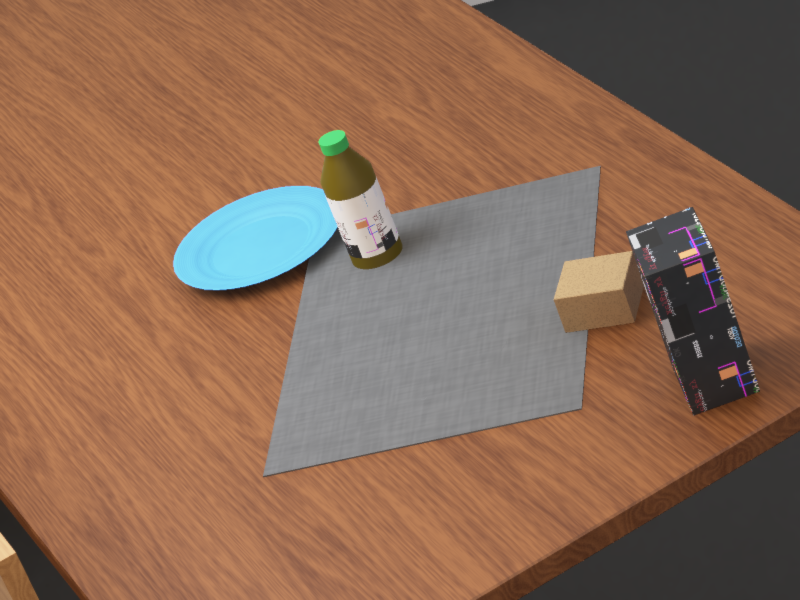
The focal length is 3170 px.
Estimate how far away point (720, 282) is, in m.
2.950
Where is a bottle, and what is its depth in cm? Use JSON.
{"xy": [357, 204], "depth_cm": 339.3}
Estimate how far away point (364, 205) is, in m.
3.396
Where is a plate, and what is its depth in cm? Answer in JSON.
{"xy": [255, 238], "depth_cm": 356.7}
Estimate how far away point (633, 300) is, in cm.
318.8
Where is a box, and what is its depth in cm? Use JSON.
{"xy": [599, 292], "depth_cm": 316.9}
